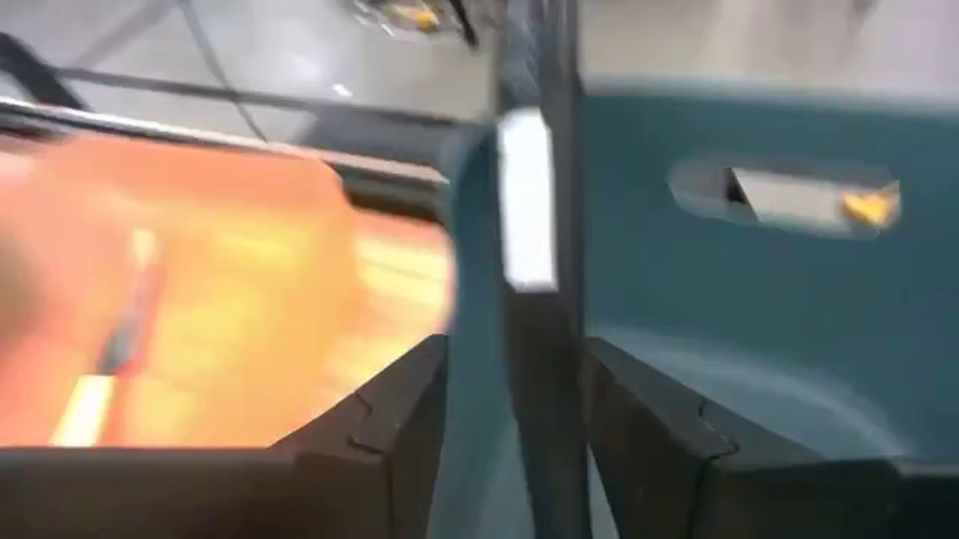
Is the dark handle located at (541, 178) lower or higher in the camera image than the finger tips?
higher
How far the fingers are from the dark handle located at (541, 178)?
approximately 0.040 m
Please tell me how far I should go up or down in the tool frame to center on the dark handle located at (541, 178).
up by 0.037 m
